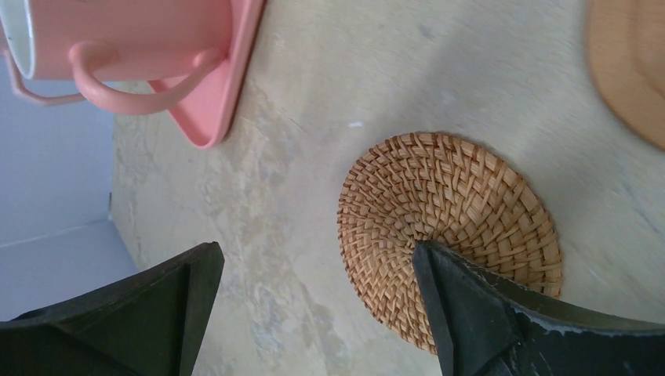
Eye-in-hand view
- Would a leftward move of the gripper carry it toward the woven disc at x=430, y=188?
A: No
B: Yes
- A: No
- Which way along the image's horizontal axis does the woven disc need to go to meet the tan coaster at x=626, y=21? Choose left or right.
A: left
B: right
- B: right
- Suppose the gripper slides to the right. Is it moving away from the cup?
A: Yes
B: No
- A: Yes
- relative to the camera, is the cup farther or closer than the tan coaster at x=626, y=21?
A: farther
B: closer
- A: farther
